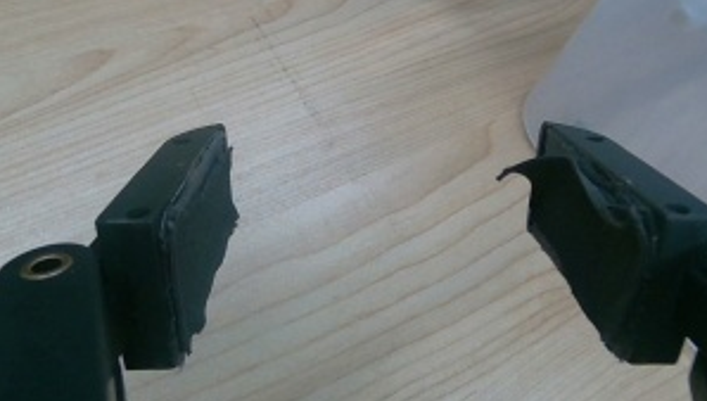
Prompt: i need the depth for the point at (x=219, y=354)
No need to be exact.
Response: ~0.16 metres

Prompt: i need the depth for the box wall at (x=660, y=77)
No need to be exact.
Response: ~0.16 metres

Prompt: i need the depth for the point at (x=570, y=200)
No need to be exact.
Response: ~0.09 metres

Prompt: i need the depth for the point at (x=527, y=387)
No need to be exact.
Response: ~0.18 metres

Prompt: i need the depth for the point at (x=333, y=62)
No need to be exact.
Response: ~0.22 metres

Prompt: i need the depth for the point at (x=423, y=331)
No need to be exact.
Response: ~0.18 metres

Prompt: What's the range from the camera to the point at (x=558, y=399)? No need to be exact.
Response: ~0.18 metres

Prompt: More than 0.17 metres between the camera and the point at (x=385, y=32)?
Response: yes

